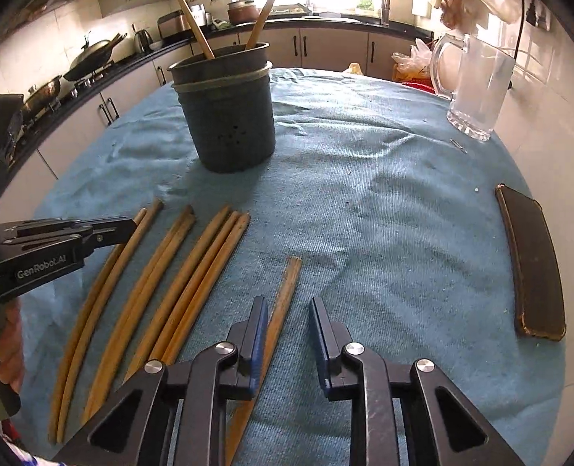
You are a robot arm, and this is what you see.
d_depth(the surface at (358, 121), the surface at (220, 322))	0.117 metres
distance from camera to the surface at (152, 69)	0.891 metres
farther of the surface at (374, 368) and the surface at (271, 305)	The surface at (271, 305)
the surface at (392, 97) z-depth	0.296 metres
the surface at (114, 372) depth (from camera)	0.100 metres
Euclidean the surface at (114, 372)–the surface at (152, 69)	1.411 metres
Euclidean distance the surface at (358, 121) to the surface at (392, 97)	0.129 metres
